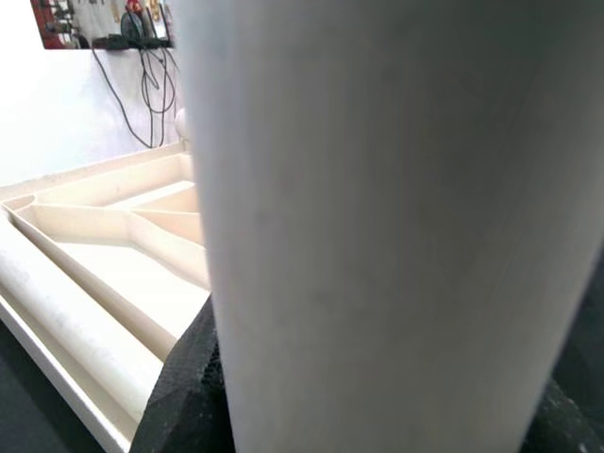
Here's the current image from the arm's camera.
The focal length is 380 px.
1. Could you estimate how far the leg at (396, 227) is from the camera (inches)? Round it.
2
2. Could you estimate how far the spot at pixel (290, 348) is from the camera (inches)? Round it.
2
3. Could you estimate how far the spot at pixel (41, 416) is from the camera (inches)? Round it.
6
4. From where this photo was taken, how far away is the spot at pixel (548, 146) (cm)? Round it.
4
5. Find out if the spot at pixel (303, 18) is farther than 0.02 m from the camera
Yep
